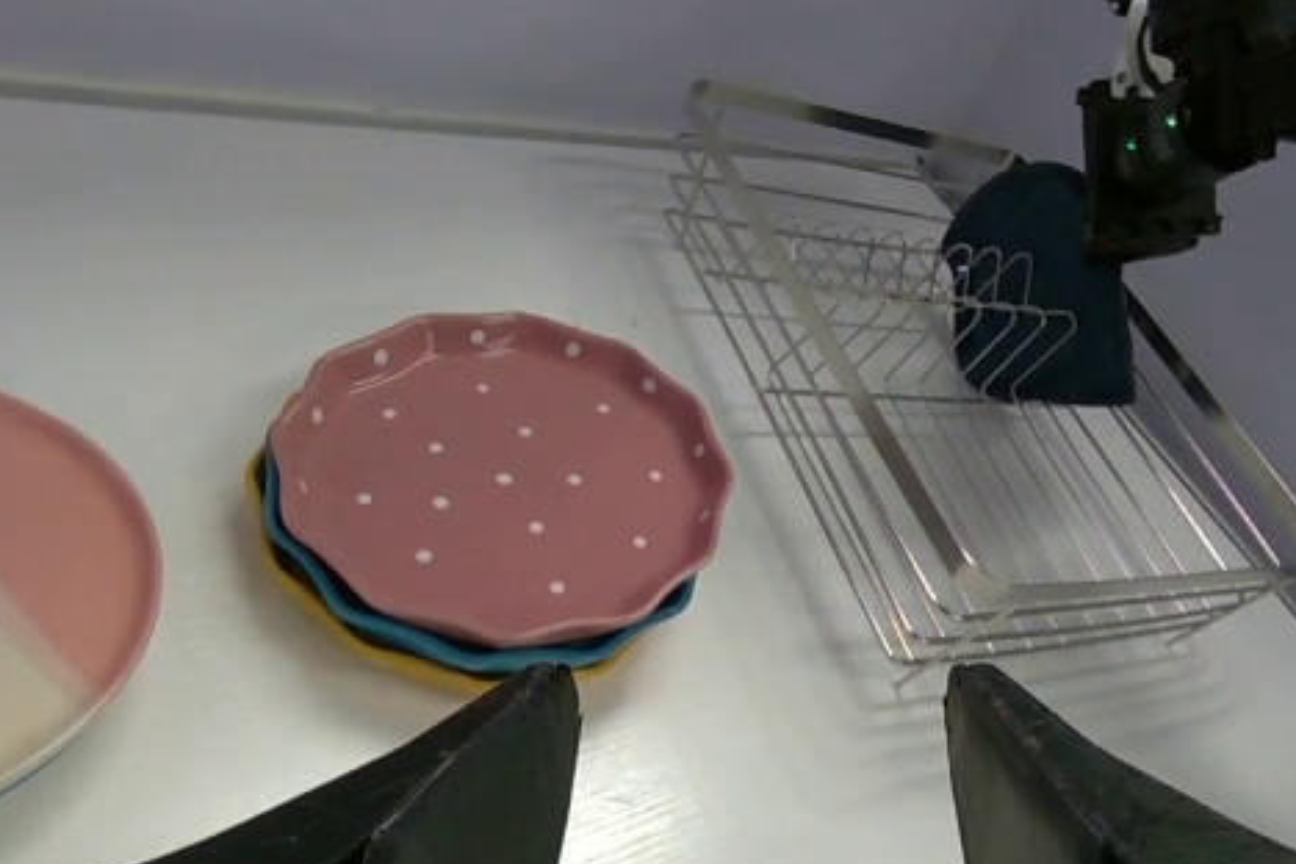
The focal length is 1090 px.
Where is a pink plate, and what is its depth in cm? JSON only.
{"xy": [505, 477], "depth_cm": 48.1}
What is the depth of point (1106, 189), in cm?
63.0
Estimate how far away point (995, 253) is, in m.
0.759
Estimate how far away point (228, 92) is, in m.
0.641
